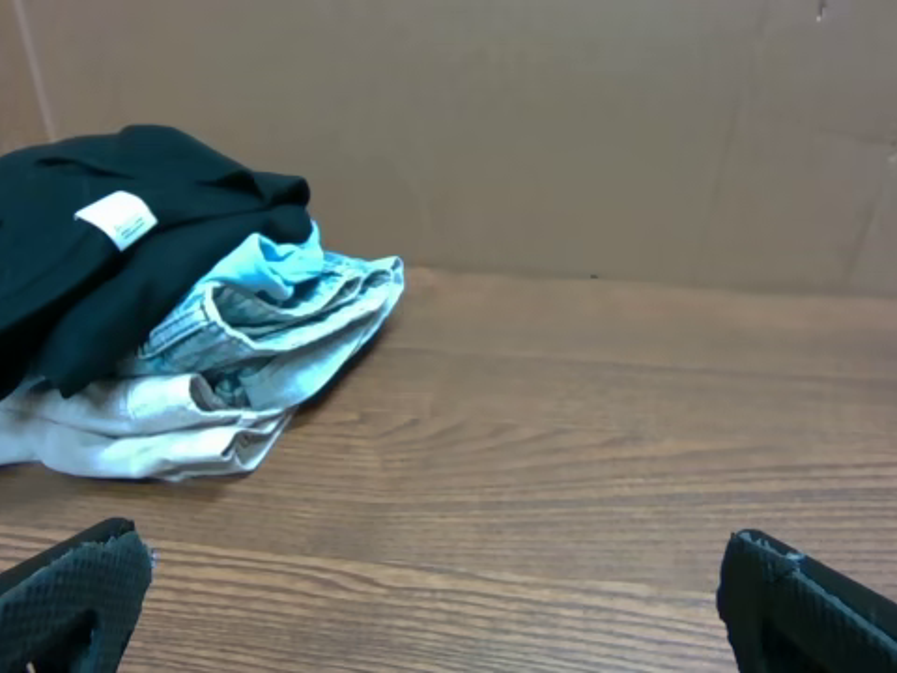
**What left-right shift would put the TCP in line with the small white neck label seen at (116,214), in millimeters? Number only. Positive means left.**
167

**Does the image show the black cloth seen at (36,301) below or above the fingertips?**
above

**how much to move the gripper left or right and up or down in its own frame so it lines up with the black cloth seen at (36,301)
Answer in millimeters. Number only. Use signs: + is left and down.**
(187, 36)

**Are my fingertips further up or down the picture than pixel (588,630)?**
up

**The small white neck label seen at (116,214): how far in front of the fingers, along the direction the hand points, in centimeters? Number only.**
24.0

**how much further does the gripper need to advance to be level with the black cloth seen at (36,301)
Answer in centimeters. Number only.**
18.9

